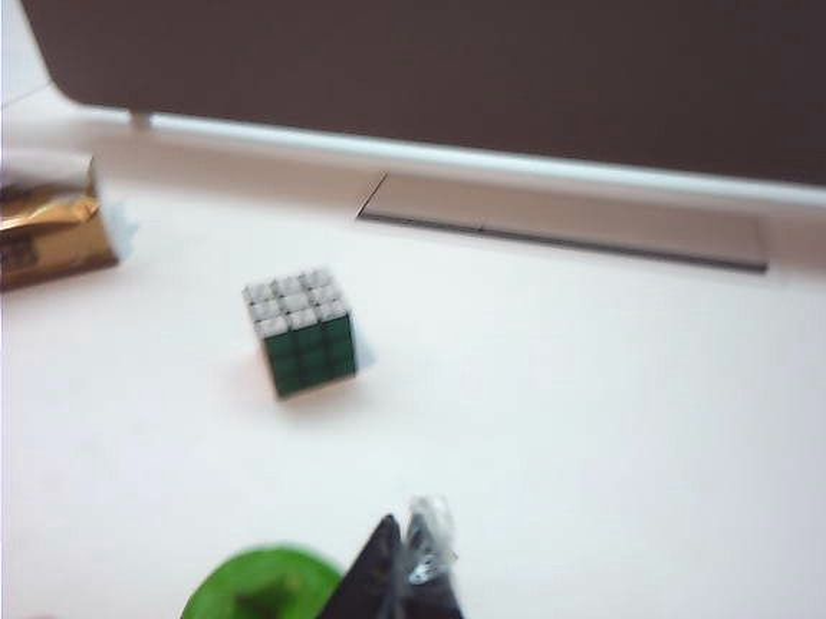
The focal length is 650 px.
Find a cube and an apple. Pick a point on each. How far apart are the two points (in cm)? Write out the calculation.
Cube: pixel (303, 333), depth ≈ 41.5 cm
Apple: pixel (266, 592), depth ≈ 26.3 cm
Offset across the image ≈ 9.2 cm
Depth offset = 41.5 − 26.3 = 15.2 cm
Straight-line distance = √(offset across the image² + depth offset²) = √(9.2² + 15.2²) = 17.8 cm
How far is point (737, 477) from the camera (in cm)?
39.1
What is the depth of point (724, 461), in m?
0.400
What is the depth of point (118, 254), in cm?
56.8
